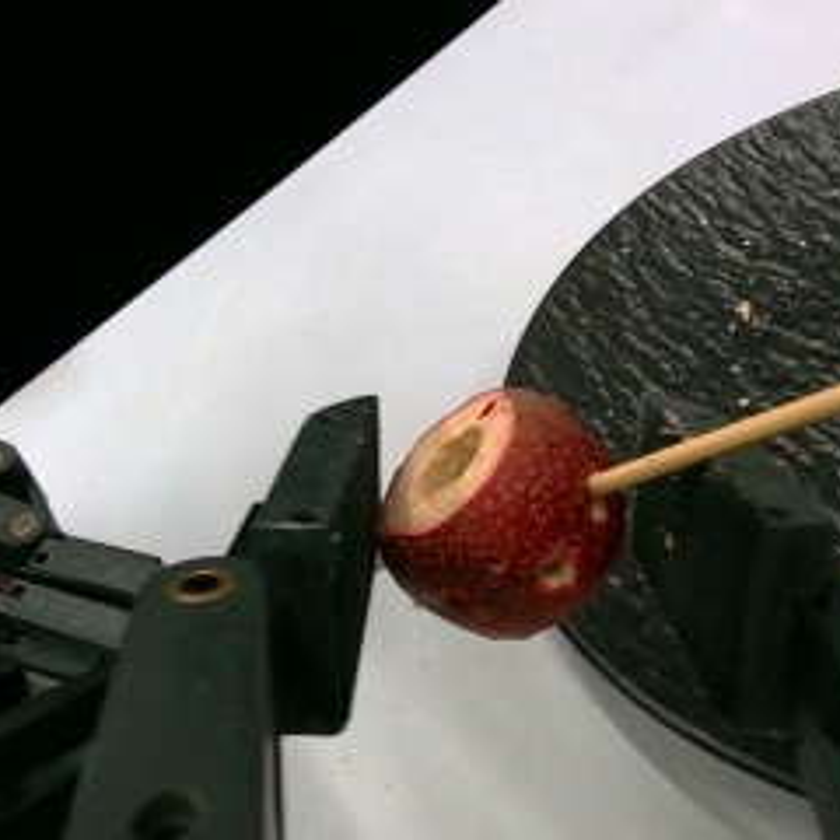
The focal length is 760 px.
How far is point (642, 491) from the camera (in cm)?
9.8
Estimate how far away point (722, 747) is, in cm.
12.8
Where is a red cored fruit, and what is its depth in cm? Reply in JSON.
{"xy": [498, 533], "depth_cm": 8.8}
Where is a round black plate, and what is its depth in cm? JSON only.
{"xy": [736, 299], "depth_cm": 21.2}
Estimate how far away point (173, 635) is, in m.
0.062
